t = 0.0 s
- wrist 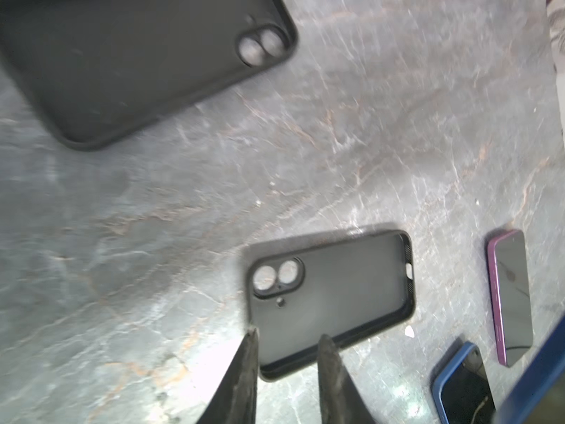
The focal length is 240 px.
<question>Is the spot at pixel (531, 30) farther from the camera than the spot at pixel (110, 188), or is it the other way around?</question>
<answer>the spot at pixel (531, 30)</answer>
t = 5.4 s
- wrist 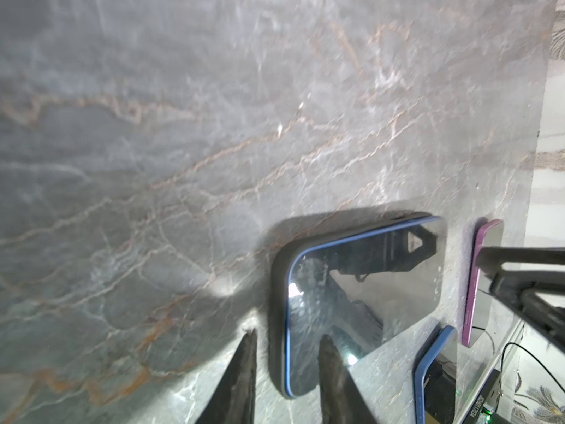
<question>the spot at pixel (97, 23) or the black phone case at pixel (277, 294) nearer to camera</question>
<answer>the spot at pixel (97, 23)</answer>
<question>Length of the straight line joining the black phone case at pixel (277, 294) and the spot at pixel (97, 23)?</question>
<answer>around 10.5cm</answer>
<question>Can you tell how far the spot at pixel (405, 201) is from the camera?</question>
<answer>around 17.1cm</answer>
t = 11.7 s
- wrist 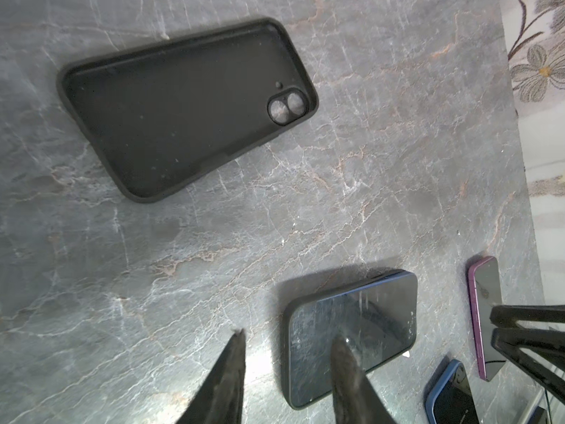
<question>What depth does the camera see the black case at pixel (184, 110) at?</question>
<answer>around 14.9cm</answer>
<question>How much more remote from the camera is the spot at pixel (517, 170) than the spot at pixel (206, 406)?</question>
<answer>around 35.6cm</answer>
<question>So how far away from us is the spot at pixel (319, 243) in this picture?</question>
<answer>around 19.7cm</answer>
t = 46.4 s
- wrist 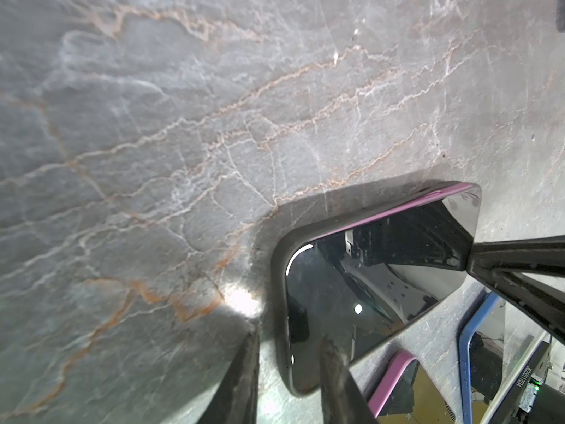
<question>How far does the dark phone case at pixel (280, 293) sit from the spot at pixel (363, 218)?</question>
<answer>around 4.7cm</answer>
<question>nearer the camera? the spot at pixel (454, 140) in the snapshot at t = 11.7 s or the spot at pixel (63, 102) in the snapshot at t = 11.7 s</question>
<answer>the spot at pixel (63, 102) in the snapshot at t = 11.7 s</answer>
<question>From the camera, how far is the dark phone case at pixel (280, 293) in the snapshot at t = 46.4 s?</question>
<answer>around 9.3cm</answer>
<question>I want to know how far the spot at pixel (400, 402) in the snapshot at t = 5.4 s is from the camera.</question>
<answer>around 21.1cm</answer>
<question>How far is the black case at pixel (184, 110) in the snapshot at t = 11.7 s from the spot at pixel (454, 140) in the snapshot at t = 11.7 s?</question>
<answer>around 33.9cm</answer>
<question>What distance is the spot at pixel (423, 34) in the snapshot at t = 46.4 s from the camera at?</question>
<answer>around 12.2cm</answer>
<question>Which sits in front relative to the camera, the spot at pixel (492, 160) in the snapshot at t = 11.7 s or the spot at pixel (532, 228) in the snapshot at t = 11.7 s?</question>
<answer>the spot at pixel (492, 160) in the snapshot at t = 11.7 s</answer>
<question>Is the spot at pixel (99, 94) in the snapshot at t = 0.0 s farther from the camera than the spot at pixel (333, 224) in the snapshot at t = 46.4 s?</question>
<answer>yes</answer>
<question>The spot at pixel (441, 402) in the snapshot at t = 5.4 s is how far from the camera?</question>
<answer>around 24.6cm</answer>
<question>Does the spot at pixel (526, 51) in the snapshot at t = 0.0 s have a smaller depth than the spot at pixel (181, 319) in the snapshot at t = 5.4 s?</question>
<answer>no</answer>
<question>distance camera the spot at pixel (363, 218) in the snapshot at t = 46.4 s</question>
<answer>around 10.4cm</answer>
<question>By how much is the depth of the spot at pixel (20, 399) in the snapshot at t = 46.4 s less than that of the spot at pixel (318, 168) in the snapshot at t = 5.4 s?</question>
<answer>5.4cm</answer>
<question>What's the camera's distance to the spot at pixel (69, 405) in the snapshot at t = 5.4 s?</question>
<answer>around 7.5cm</answer>
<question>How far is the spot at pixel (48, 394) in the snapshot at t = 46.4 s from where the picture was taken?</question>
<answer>around 6.8cm</answer>
